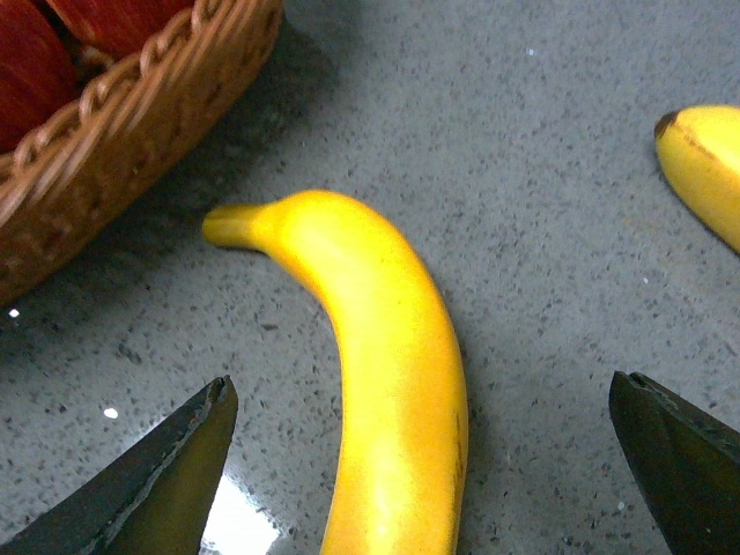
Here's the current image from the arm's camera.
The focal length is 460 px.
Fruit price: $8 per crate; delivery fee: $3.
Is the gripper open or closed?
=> The gripper is open.
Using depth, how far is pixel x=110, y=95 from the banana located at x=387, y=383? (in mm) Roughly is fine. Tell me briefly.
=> 119 millimetres
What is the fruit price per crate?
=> The fruit price is $8 per crate.
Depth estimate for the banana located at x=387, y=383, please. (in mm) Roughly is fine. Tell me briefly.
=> 126 millimetres.
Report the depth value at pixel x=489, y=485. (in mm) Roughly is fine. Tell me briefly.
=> Its depth is about 147 millimetres.
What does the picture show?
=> A yellow banana lies on a speckled grey surface between two dark gripper fingers, with part of another yellow fruit at the right and a brown wicker basket holding red fruit at the upper left.
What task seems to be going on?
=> The gripper seems to be reaching to pick up a banana.
